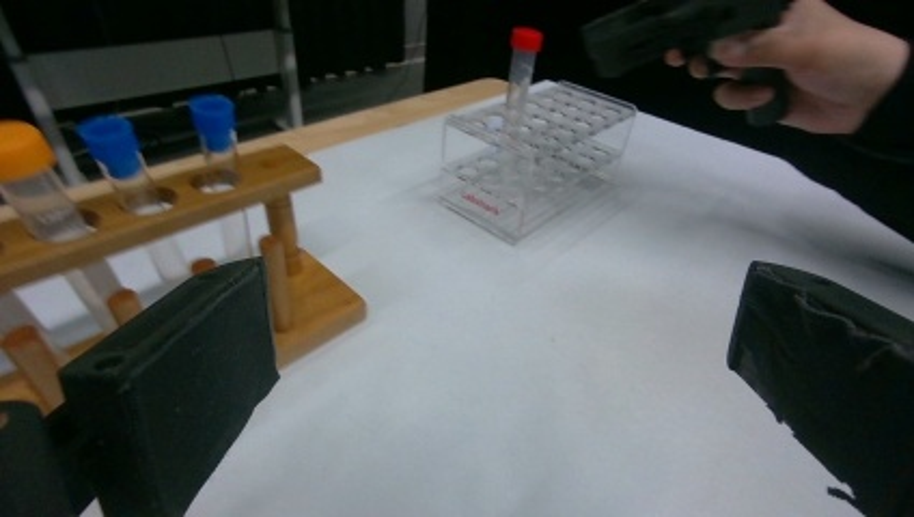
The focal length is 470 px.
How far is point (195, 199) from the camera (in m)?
0.205
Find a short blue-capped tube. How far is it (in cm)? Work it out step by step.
Location: (210, 106)
Opposite edges: (211, 95), (211, 151)
Size in pixels = 151 − 95 = 56 px
Physical size ≈ 2.4 cm
Depth = focal length × physical size ÷ size in pixels = 470 × 2.4 ÷ 56 = 20.1 cm
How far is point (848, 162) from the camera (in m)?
0.359
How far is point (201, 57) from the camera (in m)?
1.524
